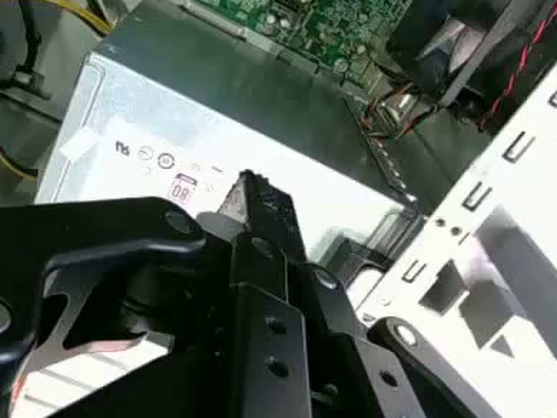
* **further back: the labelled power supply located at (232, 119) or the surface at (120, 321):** The labelled power supply located at (232, 119).
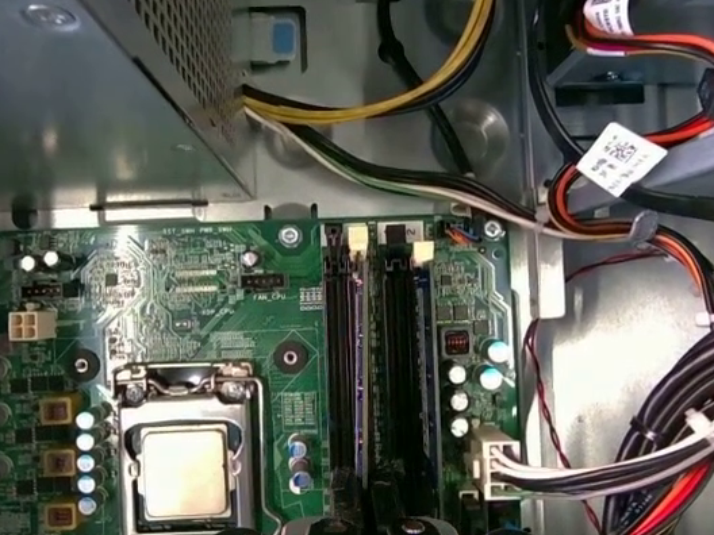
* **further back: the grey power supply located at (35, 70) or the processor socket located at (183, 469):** The processor socket.
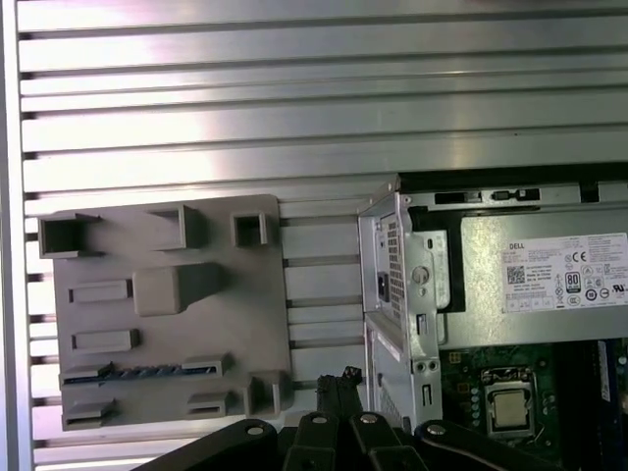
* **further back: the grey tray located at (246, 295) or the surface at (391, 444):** The grey tray located at (246, 295).
